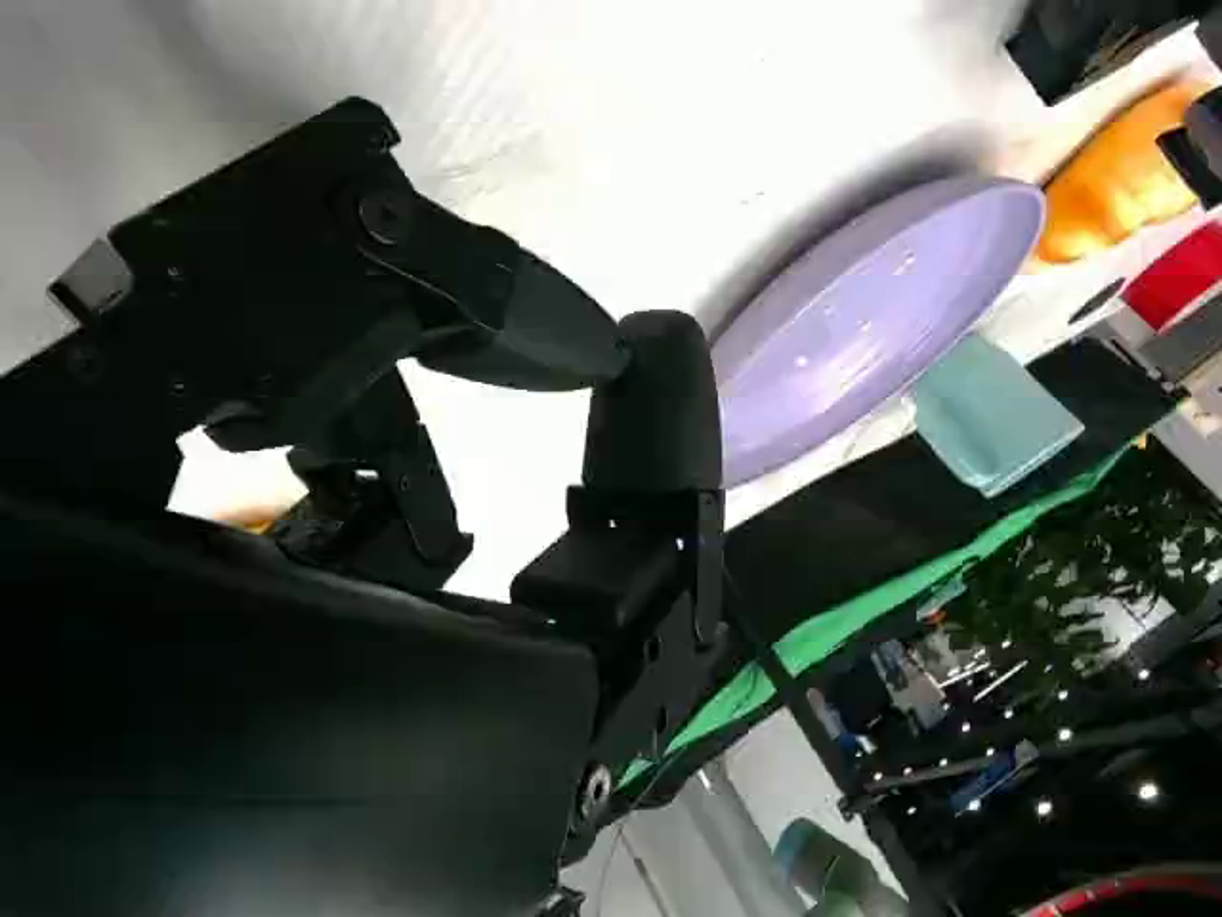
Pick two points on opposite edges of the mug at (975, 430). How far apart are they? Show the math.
Physical span ≈ 8.4 cm
Edge pixels: (943, 462), (1030, 376)
Span in pixels = √((1030 - 943)² + (462 - 376)²) = 122 px
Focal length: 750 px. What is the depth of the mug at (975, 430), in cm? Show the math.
Distance from the camera = focal length · physical span / span in pixels = 750 · 8.4 / 122 = 51.6 cm
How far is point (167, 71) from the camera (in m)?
0.117
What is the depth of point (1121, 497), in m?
3.584
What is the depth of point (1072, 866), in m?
4.475
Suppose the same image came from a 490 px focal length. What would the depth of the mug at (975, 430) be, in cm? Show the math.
Distance from the camera = focal length · physical span / span in pixels = 490 · 8.4 / 122 = 33.7 cm
